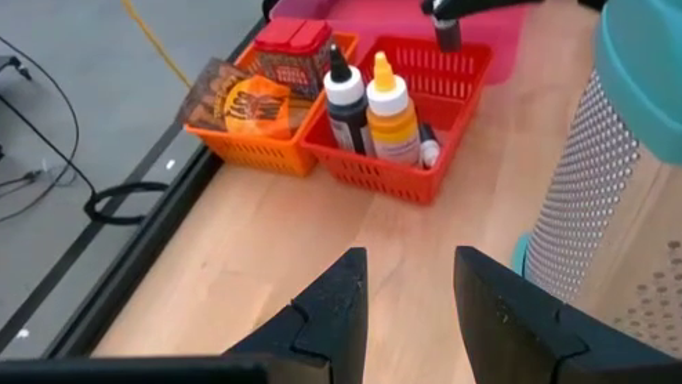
Question: Range to the surface at x=142, y=97? Use inches. Leave out the unit.
Answer: 83.7

Question: What's the range from the camera to the surface at x=377, y=323? Use inches. Leave out the unit.
Answer: 11.8

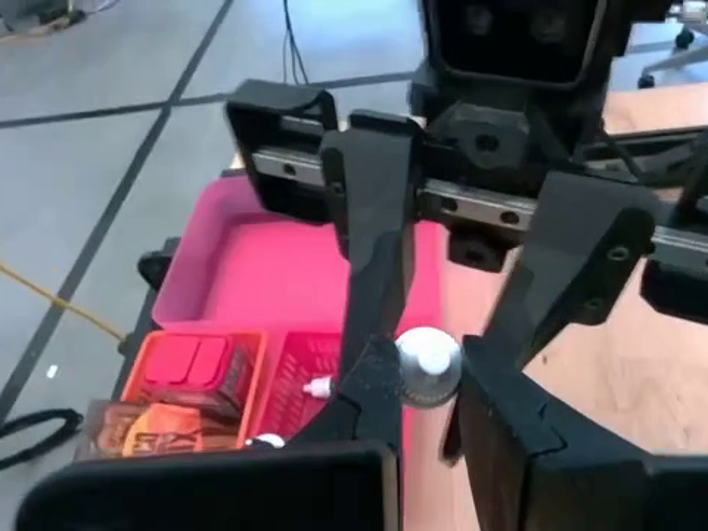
Question: Range to the surface at x=112, y=139? Use inches. Leave out the unit.
Answer: 95.1

Question: What's the range from the camera to the surface at x=353, y=21? Use inches. Leave out the unit.
Answer: 107.7

